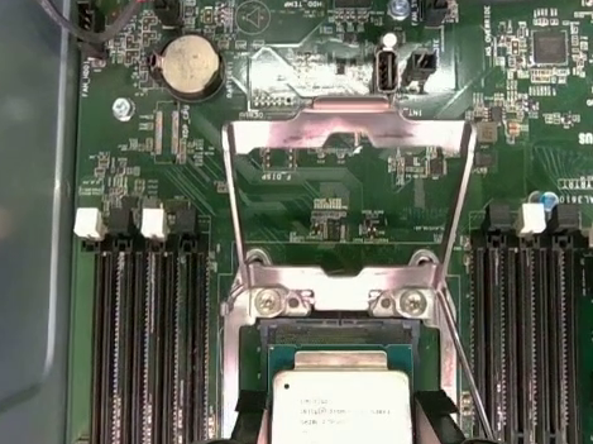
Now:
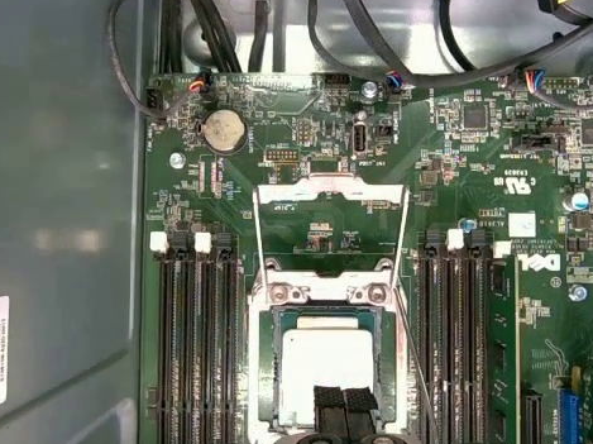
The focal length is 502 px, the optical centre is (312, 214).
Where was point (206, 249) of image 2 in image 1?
[160, 234]
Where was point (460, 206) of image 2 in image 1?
[531, 175]
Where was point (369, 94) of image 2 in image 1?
[399, 15]
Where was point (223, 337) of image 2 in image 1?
[186, 364]
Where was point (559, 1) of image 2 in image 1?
out of view
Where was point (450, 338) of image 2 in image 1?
[521, 366]
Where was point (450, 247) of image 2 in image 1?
[525, 230]
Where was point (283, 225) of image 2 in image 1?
[275, 201]
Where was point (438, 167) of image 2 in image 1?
[498, 118]
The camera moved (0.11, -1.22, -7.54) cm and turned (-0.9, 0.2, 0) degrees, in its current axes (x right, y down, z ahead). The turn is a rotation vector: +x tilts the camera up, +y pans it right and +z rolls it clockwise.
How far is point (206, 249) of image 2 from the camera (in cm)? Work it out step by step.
In image 1: (160, 234)
Lens distortion: small
Corrected for the turn = (160, 234) rotated by (0.9, -0.2, 0) degrees = (158, 226)
Shift in x = 158 − 206 = -48 px
Pixels from centre = 158 − 312 = -154 px
Depth = (focal length × move right − pixels from centre × move ahead) ÷ shift = (502 × 0.11 − (-154) × (-7.54)) ÷ (-48) = (55.22 − 1161.16) ÷ (-48) = -1105.94 ÷ (-48) = 23.0 cm
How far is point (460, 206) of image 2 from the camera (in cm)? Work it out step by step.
In image 1: (531, 175)
Lens distortion: small
Corrected for the turn = (531, 175) rotated by (0.9, -0.2, 0) degrees = (529, 167)
Shift in x = 529 − 460 = 69 px
Pixels from centre = 529 − 312 = 217 px
Depth = (focal length × move right − pixels from centre × move ahead) ÷ shift = (502 × 0.11 − 217 × (-7.54)) ÷ 69 = (55.22 − (-1636.18)) ÷ 69 = 1691.4 ÷ 69 = 24.5 cm
